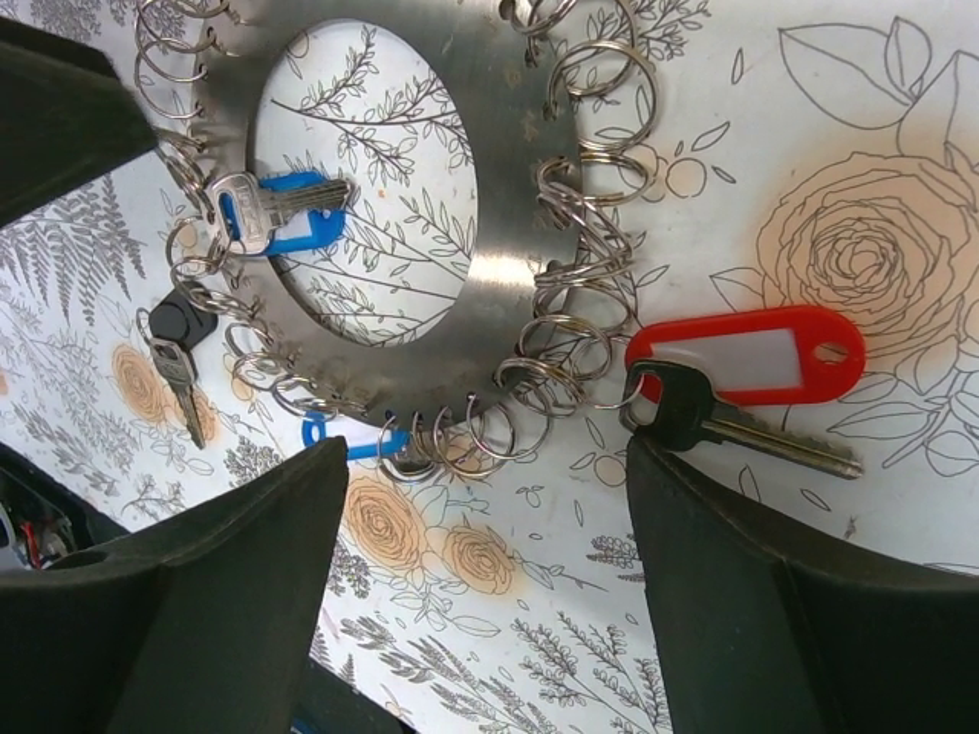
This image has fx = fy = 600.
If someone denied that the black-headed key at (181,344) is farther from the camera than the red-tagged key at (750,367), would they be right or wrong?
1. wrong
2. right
1
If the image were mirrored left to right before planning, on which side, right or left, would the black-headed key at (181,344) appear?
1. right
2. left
1
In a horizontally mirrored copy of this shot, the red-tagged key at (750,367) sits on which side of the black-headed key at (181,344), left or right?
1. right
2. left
2
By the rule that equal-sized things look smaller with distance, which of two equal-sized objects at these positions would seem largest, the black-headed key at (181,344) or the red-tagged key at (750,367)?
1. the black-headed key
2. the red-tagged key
2
